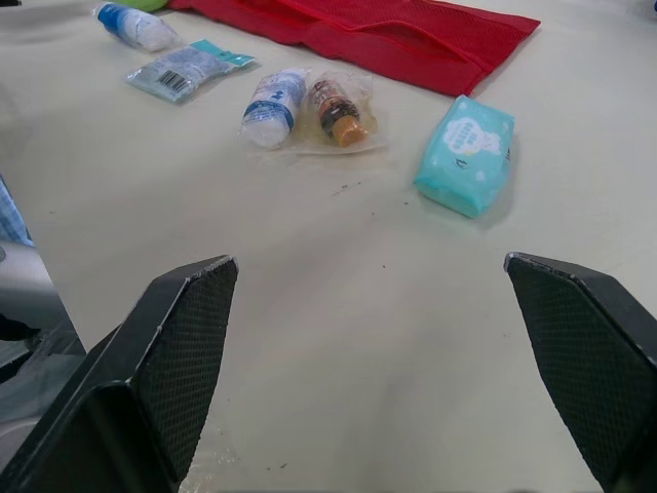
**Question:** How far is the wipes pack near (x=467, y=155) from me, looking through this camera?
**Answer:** 22.0 centimeters

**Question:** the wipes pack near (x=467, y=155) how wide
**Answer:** 4.9 centimeters

